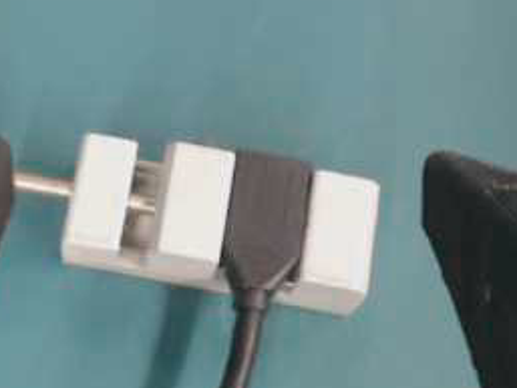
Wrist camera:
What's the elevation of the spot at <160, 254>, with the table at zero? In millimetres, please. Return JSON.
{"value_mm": 21}

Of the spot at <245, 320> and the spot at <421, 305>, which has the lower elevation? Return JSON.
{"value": "spot at <421, 305>"}

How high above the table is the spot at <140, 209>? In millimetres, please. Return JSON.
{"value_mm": 17}

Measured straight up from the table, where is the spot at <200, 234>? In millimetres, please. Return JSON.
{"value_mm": 23}

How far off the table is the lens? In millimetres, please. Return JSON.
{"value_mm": 283}

